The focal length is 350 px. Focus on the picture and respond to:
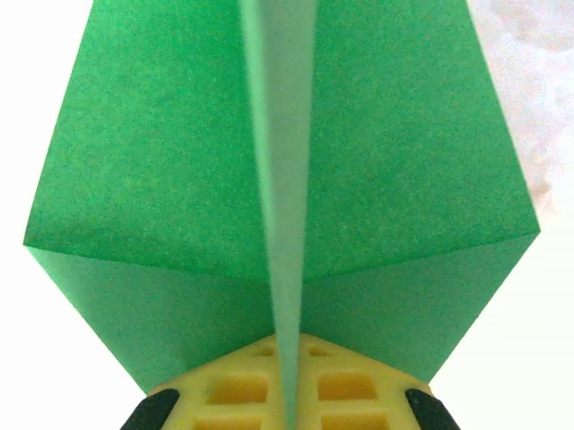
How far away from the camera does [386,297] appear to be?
0.079 metres

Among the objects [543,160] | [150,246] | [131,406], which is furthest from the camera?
[131,406]

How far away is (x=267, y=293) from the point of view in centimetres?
7.0

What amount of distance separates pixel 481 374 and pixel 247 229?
0.121m

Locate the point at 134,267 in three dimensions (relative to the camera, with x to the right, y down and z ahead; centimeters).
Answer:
(-2.9, 0.9, 6.7)

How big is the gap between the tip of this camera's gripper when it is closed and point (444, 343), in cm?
4.5

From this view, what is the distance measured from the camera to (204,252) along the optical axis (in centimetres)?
6.8

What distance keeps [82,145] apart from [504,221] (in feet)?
0.294

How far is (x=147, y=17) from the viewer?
0.270ft

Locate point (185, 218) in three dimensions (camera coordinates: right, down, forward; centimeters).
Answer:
(-2.0, 0.0, 6.9)

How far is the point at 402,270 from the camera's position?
7.3 cm

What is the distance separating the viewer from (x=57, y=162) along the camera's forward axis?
0.072 meters

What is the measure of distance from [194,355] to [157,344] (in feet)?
0.033

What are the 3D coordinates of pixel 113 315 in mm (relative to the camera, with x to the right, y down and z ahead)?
(-40, 22, 80)

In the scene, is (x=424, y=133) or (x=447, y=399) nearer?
(x=424, y=133)

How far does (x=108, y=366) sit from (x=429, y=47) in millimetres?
182

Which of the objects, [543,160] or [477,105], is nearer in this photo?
[477,105]

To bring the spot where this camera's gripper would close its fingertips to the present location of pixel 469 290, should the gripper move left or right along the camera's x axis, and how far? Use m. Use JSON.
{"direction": "right", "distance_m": 0.042}

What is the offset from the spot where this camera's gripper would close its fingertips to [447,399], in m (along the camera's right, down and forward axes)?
(0.064, 0.037, 0.047)

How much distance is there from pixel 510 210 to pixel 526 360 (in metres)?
0.091

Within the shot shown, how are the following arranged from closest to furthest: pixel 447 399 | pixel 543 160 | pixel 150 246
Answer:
1. pixel 150 246
2. pixel 543 160
3. pixel 447 399

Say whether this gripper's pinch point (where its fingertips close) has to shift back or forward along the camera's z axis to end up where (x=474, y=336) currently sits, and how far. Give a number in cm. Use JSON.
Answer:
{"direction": "forward", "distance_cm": 4.0}

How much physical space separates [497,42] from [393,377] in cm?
10.9

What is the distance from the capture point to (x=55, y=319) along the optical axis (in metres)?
0.165

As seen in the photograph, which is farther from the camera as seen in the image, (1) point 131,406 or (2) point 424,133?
(1) point 131,406

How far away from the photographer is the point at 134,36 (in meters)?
0.081

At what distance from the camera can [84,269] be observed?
6.8cm
